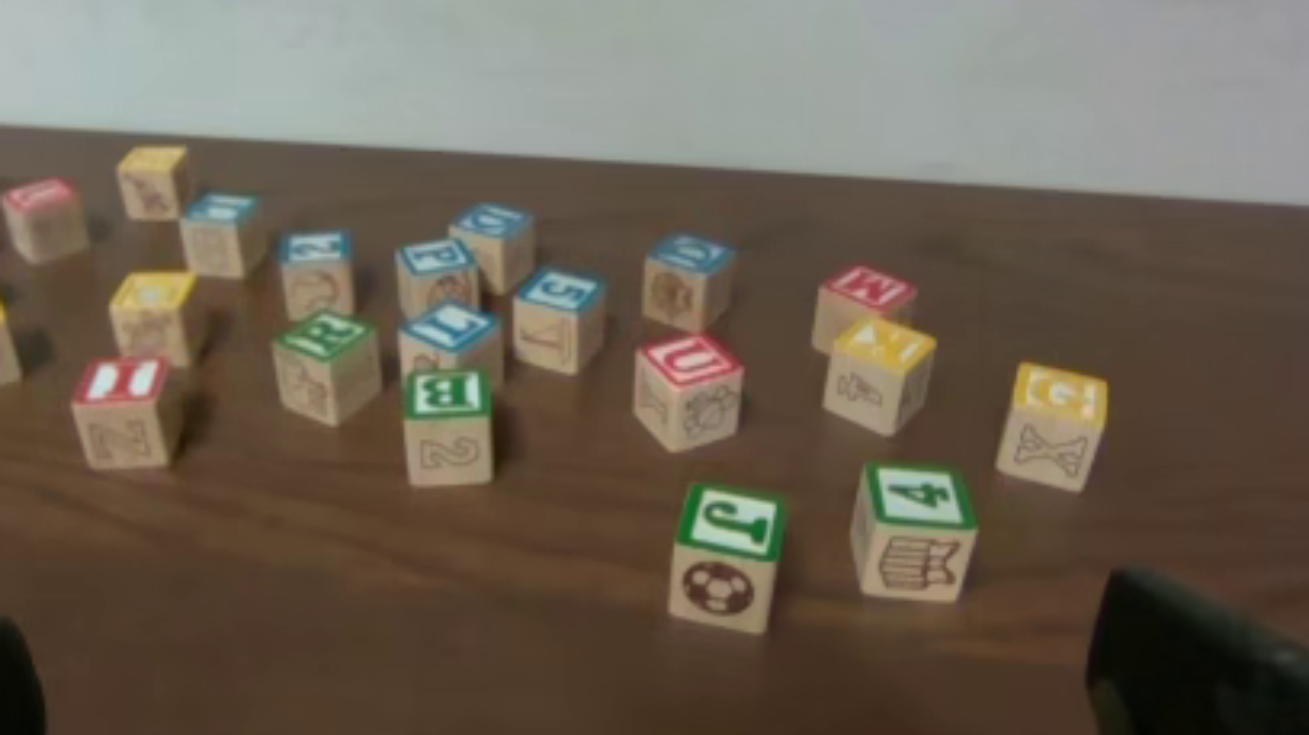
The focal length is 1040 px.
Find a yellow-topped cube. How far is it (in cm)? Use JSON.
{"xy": [877, 383], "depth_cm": 39.1}
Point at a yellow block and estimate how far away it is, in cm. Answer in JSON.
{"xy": [1053, 393], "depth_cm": 37.0}
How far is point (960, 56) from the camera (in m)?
0.563
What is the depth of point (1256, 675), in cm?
7.3
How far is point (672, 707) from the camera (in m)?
0.293
